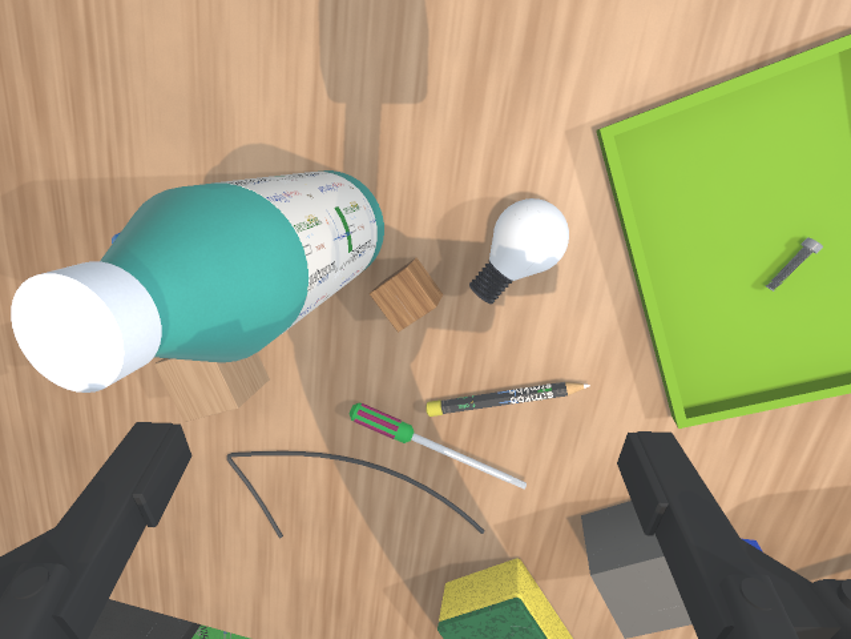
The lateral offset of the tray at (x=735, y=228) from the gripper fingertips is 15.5 cm right.
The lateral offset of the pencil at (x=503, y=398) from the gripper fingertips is 4.9 cm right.
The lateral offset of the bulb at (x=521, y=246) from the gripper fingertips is 4.9 cm right.
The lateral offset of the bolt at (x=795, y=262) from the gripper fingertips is 18.0 cm right.
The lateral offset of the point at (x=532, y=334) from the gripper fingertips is 6.4 cm right.
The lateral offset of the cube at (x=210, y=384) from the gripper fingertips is 11.9 cm left.
